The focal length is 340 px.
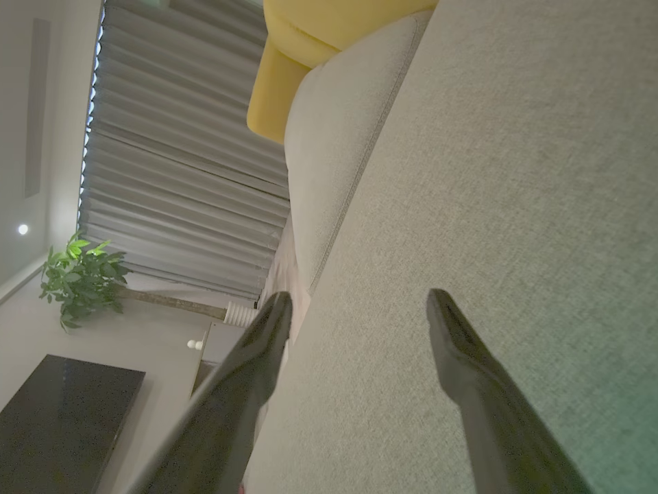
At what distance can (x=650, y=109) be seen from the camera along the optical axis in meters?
0.108

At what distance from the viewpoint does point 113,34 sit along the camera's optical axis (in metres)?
3.126

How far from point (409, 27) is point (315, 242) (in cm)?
39.0

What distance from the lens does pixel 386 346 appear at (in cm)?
21.2

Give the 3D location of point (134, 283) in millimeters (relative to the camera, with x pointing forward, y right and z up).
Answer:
(3754, -2091, -402)

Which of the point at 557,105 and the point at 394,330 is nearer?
the point at 557,105

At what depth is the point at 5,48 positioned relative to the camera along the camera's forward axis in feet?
8.389

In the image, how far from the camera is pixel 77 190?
348.2 centimetres

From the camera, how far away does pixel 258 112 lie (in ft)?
8.864

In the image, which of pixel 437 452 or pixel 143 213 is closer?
pixel 437 452

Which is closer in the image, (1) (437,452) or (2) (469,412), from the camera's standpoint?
(2) (469,412)

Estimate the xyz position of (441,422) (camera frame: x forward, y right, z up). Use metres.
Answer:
(0.152, 0.054, -0.084)

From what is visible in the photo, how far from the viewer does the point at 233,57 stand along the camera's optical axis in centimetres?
328.1

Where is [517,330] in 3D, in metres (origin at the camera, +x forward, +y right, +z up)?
(0.130, 0.077, -0.034)

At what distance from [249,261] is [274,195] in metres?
0.859

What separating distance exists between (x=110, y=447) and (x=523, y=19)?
287.7 centimetres

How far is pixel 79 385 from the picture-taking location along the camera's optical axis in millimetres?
2453

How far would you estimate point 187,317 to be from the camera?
11.793 feet

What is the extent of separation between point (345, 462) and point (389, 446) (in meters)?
0.057

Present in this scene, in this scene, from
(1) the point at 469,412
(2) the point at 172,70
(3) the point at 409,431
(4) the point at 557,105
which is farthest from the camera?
(2) the point at 172,70

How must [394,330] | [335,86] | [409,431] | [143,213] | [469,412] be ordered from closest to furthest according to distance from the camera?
[469,412]
[409,431]
[394,330]
[335,86]
[143,213]

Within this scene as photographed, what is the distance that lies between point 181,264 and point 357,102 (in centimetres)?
383.5

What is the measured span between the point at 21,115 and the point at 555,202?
389.3 centimetres
